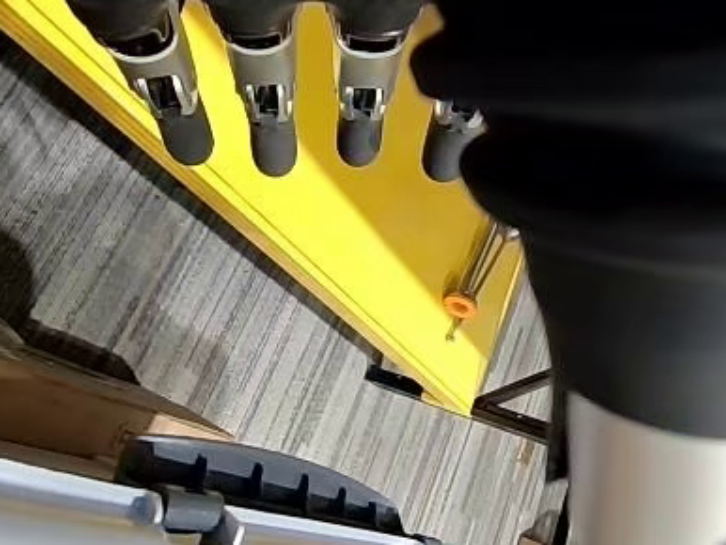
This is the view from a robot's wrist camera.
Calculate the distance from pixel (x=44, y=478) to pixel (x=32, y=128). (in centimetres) Roughly 48.5 centimetres.
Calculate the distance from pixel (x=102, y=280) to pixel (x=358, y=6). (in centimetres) Roughly 52.8 centimetres.
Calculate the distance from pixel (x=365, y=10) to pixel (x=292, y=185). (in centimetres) Roughly 44.5 centimetres.
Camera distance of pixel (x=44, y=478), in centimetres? Roughly 10.3 centimetres.
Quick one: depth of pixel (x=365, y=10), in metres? Roughly 0.099 metres.
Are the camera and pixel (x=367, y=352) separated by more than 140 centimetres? No.
